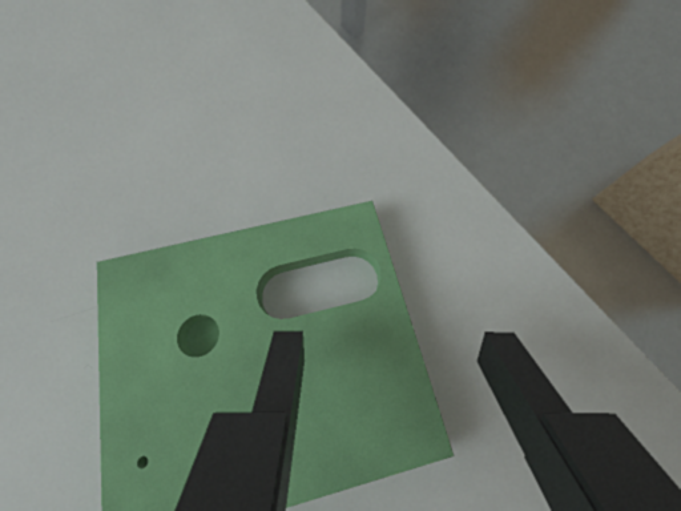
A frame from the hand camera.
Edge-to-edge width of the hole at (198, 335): 2 centimeters
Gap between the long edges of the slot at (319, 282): 3 centimeters
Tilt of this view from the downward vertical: 18 deg
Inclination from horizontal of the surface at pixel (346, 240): 0 deg
